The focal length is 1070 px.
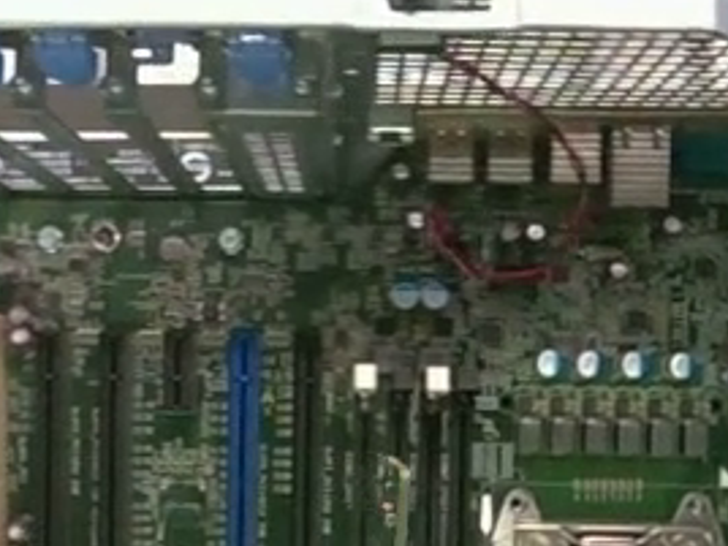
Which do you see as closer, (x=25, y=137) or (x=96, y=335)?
(x=25, y=137)

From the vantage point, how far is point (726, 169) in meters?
0.346

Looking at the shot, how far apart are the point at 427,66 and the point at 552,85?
1.47 inches

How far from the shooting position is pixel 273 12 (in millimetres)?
198

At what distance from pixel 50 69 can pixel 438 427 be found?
16.7 centimetres

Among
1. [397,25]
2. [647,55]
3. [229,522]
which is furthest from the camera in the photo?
[229,522]

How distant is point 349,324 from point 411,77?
0.090 metres

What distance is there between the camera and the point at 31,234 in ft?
1.133

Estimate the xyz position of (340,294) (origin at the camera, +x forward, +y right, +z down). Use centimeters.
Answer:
(34.4, -0.8, 0.7)

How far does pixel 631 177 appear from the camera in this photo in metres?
0.318

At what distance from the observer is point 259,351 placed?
340 mm

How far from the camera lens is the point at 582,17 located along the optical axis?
199mm

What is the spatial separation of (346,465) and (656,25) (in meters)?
0.183

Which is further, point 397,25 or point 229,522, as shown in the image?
point 229,522

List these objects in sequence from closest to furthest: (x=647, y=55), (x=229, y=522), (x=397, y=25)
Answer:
(x=397, y=25) → (x=647, y=55) → (x=229, y=522)

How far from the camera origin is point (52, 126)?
0.256m

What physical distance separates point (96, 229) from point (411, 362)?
0.110 m

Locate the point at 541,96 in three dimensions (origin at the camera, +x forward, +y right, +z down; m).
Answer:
(0.302, 0.048, -0.048)

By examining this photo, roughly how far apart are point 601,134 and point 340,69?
91 mm

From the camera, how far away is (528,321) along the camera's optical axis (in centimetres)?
34.3

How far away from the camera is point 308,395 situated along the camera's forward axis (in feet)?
1.097

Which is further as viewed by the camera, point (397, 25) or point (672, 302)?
point (672, 302)

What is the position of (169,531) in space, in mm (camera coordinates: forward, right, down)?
(335, -62, 83)
